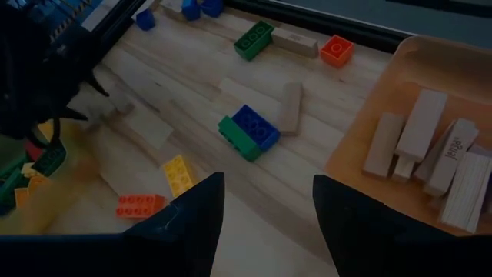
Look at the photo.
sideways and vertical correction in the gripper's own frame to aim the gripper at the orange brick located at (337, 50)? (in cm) You'd move 11.2 cm to the right and 5.1 cm up.
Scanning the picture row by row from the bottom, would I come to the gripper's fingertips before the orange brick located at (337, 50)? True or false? True.
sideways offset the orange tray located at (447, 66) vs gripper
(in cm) Best guess: 20.9 cm to the right.
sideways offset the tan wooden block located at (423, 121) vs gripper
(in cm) Best guess: 16.5 cm to the right.
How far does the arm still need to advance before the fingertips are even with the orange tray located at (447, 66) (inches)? Roughly 7.5 in ahead of the tips.
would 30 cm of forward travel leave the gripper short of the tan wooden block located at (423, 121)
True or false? False
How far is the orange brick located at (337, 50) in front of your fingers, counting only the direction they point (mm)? Roughly 273 mm.
